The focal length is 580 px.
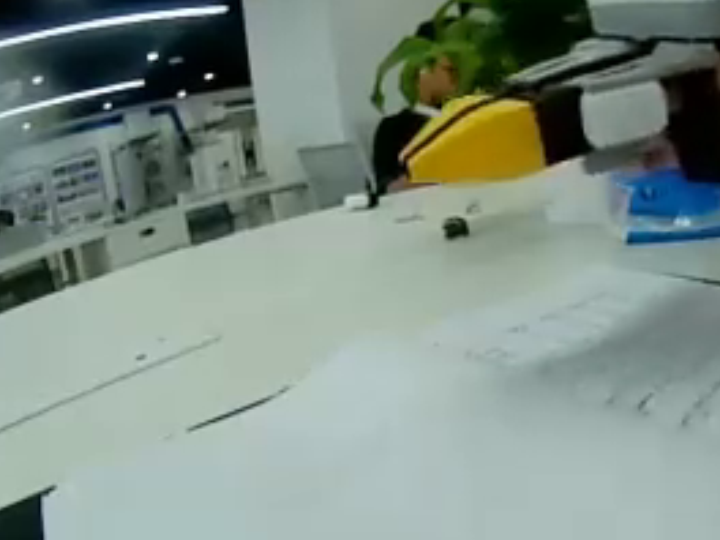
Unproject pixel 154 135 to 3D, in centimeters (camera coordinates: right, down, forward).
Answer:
(-211.5, -139.2, 553.7)

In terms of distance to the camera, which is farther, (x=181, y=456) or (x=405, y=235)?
(x=405, y=235)

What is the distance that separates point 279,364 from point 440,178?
15.7 cm

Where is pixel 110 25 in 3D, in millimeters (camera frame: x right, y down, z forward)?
(-2189, -2101, 4323)

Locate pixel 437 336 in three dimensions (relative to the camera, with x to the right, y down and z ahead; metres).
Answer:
(0.041, 0.035, 0.304)

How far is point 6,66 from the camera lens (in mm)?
4509

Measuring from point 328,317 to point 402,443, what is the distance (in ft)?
0.63

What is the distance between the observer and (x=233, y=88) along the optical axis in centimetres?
561.9

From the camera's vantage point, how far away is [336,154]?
260.8 centimetres

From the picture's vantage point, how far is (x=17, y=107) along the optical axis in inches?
190.07

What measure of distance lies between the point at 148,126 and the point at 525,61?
5.68 meters

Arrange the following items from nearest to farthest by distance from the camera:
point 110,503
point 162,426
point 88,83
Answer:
1. point 110,503
2. point 162,426
3. point 88,83

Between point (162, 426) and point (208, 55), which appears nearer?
point (162, 426)

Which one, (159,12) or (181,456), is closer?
(181,456)

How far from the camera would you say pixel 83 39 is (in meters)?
4.66

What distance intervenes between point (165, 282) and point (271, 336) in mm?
354

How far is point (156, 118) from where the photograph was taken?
18.155ft

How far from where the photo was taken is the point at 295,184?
3.15 m

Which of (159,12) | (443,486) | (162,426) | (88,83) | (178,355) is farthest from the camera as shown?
(88,83)

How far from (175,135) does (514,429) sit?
234.11 inches

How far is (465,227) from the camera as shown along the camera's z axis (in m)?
0.61

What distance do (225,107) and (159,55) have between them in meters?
0.89

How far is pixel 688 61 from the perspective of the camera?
0.627ft
